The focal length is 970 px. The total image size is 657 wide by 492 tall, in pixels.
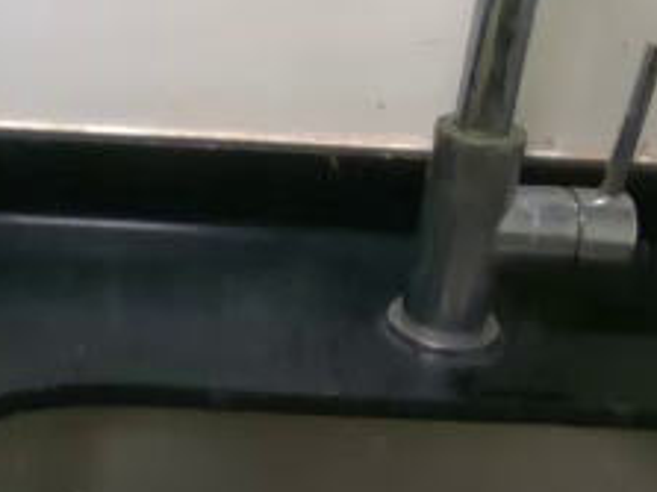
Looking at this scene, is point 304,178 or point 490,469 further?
point 304,178

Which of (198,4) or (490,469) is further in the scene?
(198,4)

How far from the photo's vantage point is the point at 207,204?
0.457 metres

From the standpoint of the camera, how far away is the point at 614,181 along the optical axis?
39.7 centimetres

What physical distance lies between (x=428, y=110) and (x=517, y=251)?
0.109 metres

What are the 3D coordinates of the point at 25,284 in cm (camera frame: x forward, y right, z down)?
(39.9, -13.0, 1.6)

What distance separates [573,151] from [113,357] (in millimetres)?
256

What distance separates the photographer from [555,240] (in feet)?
1.273

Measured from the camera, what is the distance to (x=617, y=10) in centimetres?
46.3

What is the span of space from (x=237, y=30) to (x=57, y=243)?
128 millimetres

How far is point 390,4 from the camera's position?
446mm

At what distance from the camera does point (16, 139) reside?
0.436 metres

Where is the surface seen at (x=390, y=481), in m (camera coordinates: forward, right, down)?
(0.337, 0.020, 0.081)

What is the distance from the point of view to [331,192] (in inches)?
18.13

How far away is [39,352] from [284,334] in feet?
0.317

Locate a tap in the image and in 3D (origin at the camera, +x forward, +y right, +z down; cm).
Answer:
(522, 33), at (35.1, 6.7, -7.5)

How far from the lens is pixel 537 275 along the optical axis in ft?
1.441

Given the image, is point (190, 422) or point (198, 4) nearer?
point (190, 422)
